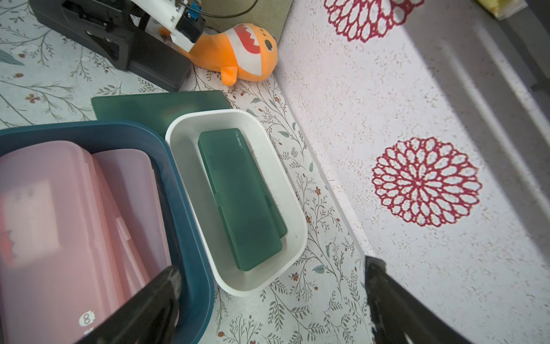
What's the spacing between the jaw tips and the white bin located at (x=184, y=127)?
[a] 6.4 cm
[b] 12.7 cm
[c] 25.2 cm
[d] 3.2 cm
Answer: [c]
